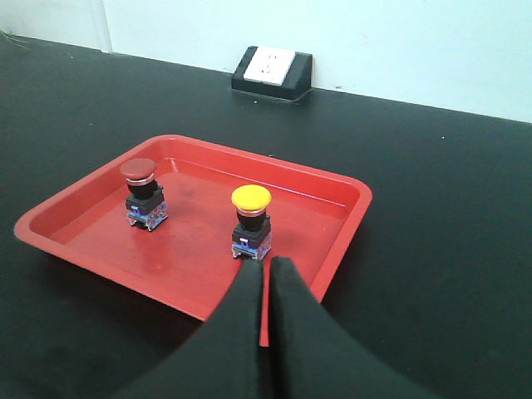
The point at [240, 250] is 0.02 m above the table.
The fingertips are 0.22 m off the table.
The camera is 0.31 m above the table.
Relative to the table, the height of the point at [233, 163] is 0.02 m.
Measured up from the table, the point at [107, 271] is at 0.03 m.
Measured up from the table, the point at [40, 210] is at 0.03 m.
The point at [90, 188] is 0.03 m above the table.
